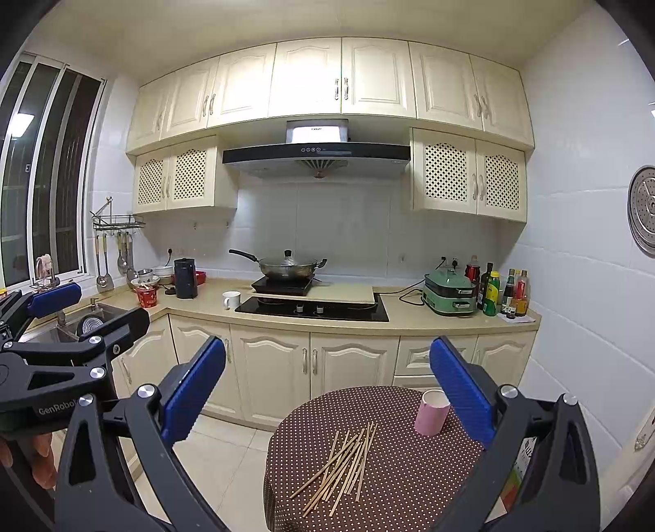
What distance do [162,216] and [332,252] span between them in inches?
54.54

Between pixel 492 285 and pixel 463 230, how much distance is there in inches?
19.09

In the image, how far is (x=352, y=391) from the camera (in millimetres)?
749

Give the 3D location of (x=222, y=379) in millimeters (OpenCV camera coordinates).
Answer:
(-568, 622, 1206)

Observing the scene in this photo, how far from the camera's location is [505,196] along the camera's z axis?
44.01 inches

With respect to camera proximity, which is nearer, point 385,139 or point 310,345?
point 310,345

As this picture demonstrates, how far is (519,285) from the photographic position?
3.557ft

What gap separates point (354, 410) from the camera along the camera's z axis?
651mm

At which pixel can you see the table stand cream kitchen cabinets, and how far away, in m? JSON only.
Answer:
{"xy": [285, 368], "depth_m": 1.142}

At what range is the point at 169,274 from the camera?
5.158ft

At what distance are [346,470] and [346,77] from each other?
1.512 meters

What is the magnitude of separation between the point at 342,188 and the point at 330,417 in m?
1.299

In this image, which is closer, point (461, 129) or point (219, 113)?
point (461, 129)

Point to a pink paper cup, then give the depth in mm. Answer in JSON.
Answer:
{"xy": [430, 411], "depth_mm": 510}

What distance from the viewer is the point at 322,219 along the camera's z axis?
1580mm

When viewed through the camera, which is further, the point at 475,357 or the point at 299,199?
the point at 299,199

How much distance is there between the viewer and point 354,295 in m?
1.277

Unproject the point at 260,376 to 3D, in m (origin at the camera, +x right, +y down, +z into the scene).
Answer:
(-0.332, 0.558, 1.168)

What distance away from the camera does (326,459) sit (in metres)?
0.464
